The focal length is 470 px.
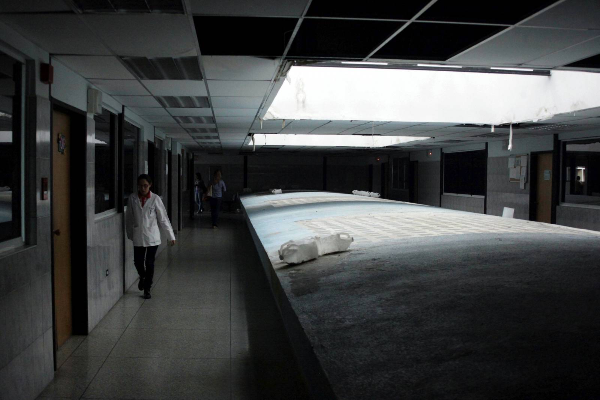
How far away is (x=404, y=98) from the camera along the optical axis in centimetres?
778

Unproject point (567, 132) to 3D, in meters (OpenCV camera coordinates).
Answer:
(5.40, -1.37, 9.41)

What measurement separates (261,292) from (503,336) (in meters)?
4.48

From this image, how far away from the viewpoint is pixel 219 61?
3746mm

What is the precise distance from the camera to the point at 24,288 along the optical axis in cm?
284

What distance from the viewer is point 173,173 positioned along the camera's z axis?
1120cm

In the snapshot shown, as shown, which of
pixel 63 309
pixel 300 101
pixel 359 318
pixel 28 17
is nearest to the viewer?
pixel 359 318

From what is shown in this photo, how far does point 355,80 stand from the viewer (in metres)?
7.46

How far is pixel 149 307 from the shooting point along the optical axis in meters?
5.09

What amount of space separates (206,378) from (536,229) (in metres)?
3.20

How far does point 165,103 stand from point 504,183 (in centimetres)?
901

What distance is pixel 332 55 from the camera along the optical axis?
11.5 ft

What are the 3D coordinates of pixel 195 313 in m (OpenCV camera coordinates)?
(-1.08, 1.17, 4.80)

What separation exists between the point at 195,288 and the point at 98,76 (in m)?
2.87

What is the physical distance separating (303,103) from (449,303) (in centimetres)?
593

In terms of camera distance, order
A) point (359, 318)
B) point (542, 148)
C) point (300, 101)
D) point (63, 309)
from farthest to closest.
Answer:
1. point (542, 148)
2. point (300, 101)
3. point (63, 309)
4. point (359, 318)

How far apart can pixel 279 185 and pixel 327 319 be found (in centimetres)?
1898

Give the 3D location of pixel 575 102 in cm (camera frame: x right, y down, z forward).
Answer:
(366, -130, 619)

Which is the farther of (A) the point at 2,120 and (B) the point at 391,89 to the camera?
(B) the point at 391,89

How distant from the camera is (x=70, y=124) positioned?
4.12 m

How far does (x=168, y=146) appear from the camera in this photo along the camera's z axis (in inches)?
414

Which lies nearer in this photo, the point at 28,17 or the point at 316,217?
the point at 28,17

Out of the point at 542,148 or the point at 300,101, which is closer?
the point at 300,101
